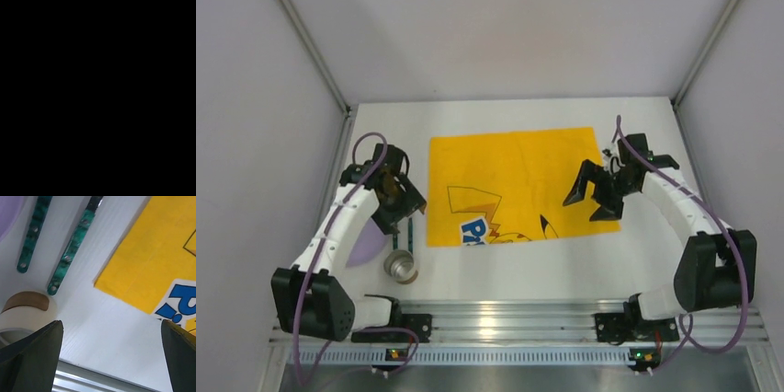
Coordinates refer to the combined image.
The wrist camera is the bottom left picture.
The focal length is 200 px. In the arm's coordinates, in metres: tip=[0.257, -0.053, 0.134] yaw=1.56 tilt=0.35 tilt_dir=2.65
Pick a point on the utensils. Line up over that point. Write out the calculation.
Utensils: at (71, 250)
Spot straight below the gripper: (96, 262)
Error right in the picture ≈ -0.027 m
Error up in the picture ≈ 0.019 m
Picture right, in the arm's axes = (cos(yaw), sin(yaw)) = (cos(1.56), sin(1.56)) = (0.011, 1.000)
Picture up, in the arm's axes = (-sin(yaw), cos(yaw)) = (-1.000, 0.011)
Move = error right × picture right + error up × picture up = -0.027 × (0.011, 1.000) + 0.019 × (-1.000, 0.011) = (-0.019, -0.027) m
Target = tip + move = (0.257, -0.053) + (-0.019, -0.027) = (0.238, -0.080) m
Distance to move = √((-0.019)² + (-0.027)²) = 0.033 m
Already lined up (within 0.02 m)? 0.033 ≥ 0.02, so no
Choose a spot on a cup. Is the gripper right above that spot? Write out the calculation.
Cup: at (19, 321)
Spot straight below the gripper: (96, 262)
Error right in the picture ≈ -0.085 m
Error up in the picture ≈ -0.031 m
Picture right, in the arm's axes = (cos(yaw), sin(yaw)) = (cos(1.56), sin(1.56)) = (0.011, 1.000)
Picture up, in the arm's axes = (-sin(yaw), cos(yaw)) = (-1.000, 0.011)
Move = error right × picture right + error up × picture up = -0.085 × (0.011, 1.000) + (-0.031) × (-1.000, 0.011) = (0.030, -0.085) m
Target = tip + move = (0.257, -0.053) + (0.030, -0.085) = (0.287, -0.138) m
Distance to move = √(0.030² + (-0.085)²) = 0.090 m
Lined up (within 0.02 m)? 0.090 ≥ 0.02, so no
